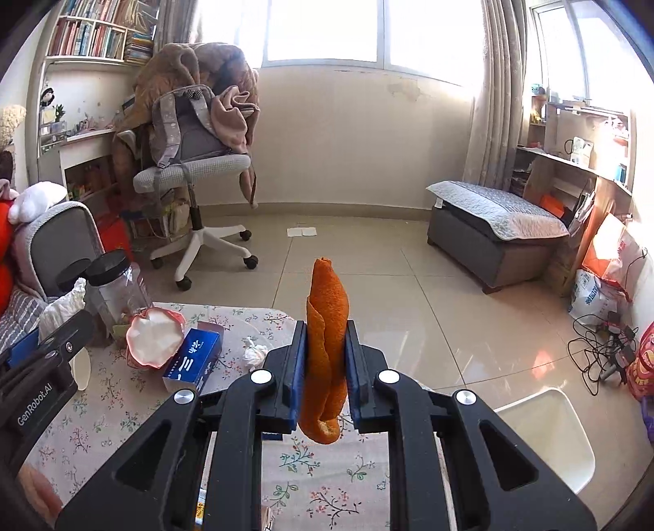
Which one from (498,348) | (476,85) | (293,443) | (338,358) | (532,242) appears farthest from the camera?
(476,85)

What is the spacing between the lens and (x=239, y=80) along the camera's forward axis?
90.8 cm

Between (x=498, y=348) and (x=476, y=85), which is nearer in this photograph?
(x=498, y=348)

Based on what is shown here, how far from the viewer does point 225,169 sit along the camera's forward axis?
82.7 centimetres

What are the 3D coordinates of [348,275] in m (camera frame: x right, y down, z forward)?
(0.093, 0.043, 1.078)

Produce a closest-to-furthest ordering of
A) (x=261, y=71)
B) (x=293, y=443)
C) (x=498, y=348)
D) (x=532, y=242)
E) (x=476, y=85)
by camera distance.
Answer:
(x=293, y=443)
(x=498, y=348)
(x=532, y=242)
(x=476, y=85)
(x=261, y=71)

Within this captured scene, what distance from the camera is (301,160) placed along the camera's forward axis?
1.565 metres

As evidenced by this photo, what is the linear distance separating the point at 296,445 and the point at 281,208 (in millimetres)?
1611

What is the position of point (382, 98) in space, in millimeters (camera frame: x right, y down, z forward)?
(355, -1077, 1340)

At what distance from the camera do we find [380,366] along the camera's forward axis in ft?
0.280

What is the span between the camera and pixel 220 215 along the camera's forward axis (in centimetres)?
170.5

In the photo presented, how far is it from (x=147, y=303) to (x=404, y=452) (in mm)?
487

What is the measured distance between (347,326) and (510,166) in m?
1.814

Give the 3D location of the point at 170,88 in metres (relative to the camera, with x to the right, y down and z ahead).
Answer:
(-0.682, -0.774, 0.737)

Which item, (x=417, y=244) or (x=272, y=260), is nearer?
(x=272, y=260)

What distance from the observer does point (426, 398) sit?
64 millimetres

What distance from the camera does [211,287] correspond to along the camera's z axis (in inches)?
37.97

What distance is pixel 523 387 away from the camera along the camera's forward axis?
0.530m

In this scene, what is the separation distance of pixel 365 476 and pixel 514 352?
0.763 m

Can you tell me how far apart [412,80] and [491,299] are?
1414 mm

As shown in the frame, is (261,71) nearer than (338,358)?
No

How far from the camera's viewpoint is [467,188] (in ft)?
3.535

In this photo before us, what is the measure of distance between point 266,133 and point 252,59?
0.568 m
